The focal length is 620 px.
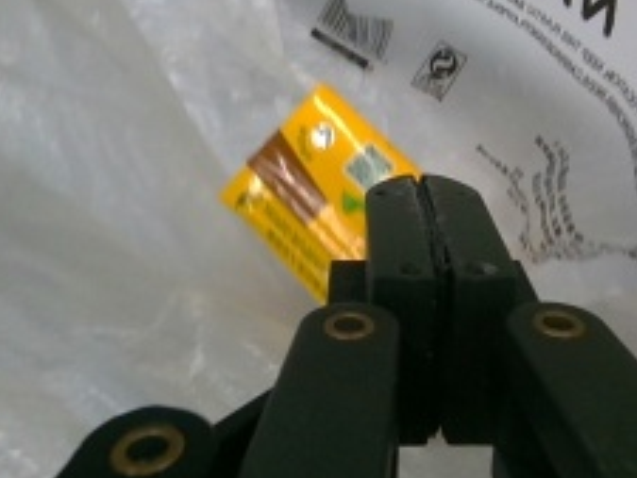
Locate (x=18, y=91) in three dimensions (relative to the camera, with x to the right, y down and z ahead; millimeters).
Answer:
(-151, -75, 324)

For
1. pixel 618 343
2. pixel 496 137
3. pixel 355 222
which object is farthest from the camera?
pixel 496 137

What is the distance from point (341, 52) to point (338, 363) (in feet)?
0.74

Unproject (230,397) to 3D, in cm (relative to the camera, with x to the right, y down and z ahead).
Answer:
(-3.5, 6.5, 26.2)

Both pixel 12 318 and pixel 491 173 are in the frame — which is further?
pixel 12 318

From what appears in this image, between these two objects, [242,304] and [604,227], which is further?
[242,304]

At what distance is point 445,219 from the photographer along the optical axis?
96 mm

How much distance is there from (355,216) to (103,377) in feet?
0.60

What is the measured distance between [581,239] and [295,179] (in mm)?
129

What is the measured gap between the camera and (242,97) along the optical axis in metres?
0.28

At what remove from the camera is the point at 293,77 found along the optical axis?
27.8cm

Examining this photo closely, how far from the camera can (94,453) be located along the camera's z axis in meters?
0.06

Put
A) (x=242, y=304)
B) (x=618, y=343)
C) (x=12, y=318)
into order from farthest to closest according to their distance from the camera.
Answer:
(x=12, y=318) > (x=242, y=304) > (x=618, y=343)

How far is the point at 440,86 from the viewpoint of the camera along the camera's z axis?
25.0cm

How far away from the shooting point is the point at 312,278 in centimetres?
14.5

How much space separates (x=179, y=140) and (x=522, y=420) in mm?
247

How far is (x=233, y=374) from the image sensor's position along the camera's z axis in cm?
26.3

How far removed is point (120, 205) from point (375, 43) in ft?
0.45

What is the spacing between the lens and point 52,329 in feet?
0.96

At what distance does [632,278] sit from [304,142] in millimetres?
144

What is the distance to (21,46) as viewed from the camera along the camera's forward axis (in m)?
0.33

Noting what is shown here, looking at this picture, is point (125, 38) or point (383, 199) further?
point (125, 38)

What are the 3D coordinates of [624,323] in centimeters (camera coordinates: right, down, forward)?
(11.5, 3.2, 22.2)
